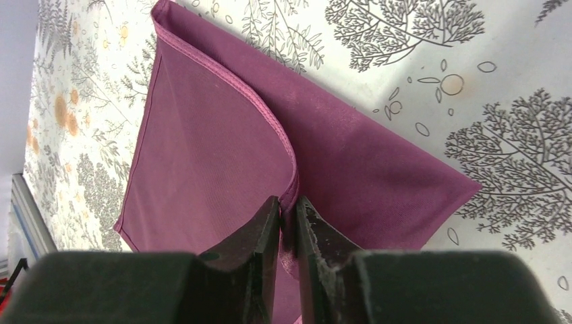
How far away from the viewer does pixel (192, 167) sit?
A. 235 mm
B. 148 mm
A
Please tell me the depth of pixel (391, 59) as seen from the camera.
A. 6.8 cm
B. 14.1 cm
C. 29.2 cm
B
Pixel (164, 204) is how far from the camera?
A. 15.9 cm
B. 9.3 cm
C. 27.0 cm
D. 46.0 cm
C
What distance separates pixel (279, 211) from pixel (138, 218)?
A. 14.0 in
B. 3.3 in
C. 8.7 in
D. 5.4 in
C
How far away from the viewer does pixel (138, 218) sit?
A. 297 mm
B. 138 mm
A
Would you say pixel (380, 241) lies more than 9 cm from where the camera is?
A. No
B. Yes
B
